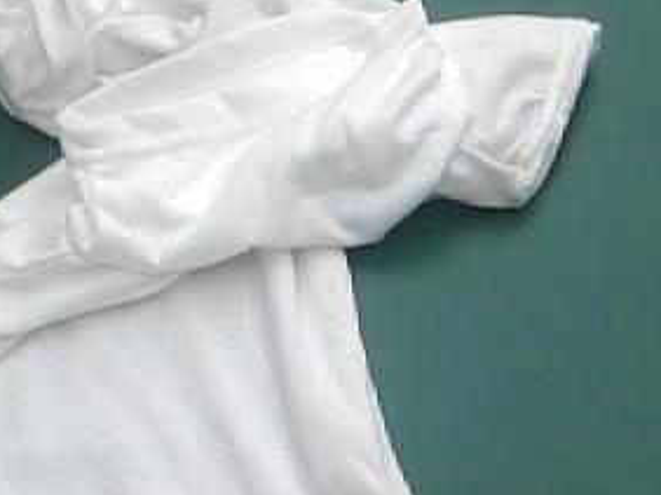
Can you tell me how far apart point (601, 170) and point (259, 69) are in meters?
0.161

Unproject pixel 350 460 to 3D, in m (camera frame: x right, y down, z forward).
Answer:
(0.008, 0.081, 0.434)

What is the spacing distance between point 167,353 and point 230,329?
27 millimetres

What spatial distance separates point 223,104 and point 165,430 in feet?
0.486

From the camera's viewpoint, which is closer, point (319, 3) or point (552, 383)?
point (552, 383)

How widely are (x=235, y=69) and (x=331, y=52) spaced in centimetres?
4.4

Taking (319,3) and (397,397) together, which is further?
(319,3)

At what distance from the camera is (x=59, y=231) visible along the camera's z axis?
0.489 meters

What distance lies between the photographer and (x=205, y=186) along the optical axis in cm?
48.4

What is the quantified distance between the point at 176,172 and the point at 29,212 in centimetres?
7.0

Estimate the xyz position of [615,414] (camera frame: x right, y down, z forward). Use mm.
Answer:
(110, 64, 442)

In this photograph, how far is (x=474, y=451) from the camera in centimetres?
43.9

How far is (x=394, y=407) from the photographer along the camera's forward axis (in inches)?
17.78

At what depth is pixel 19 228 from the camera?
0.496 m

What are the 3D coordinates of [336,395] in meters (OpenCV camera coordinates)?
(0.002, 0.058, 0.450)

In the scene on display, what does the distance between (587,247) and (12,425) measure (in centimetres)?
24.5

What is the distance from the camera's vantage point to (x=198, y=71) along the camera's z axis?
52.9 centimetres

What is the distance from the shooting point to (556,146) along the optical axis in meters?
0.499

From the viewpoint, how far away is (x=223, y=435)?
0.451 m

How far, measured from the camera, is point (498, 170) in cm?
48.1
